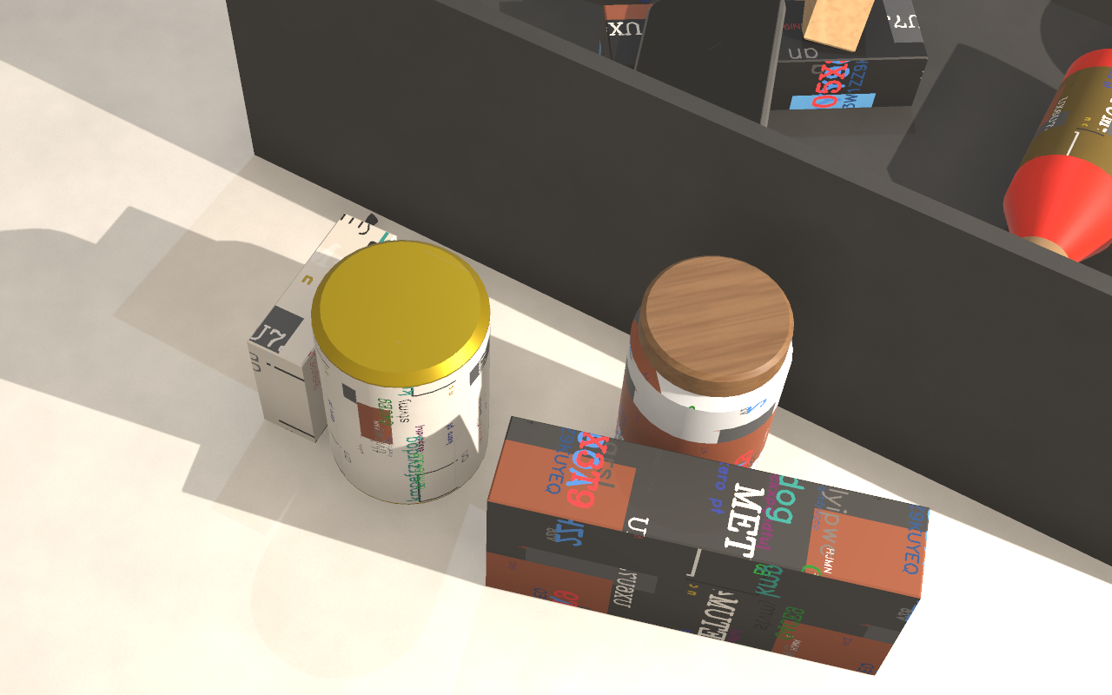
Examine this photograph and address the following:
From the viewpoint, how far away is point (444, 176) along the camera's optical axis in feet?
2.403

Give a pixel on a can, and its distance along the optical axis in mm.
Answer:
[404,369], 607 mm

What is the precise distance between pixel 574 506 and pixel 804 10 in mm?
354

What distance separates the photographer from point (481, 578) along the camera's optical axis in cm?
67.8

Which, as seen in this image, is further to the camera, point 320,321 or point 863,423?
point 863,423

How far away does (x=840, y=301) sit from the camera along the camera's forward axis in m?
0.651

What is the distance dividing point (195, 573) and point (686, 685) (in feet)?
0.729

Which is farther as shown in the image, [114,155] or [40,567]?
[114,155]

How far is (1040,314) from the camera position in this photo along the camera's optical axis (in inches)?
23.43

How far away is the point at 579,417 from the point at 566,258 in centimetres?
7.7

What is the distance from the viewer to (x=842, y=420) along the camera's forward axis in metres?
0.716

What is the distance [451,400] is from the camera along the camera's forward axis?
629 millimetres

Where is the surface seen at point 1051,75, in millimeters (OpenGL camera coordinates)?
(282, 155, -861)

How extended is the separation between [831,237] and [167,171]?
366 mm

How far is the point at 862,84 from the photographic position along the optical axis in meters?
0.824

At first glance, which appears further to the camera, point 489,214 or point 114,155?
point 114,155

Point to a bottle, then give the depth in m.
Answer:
[1069, 167], 0.748 m

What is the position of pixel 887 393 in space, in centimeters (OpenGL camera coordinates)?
(15.0, -2.1, -68.3)

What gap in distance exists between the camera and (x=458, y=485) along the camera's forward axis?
2.279ft
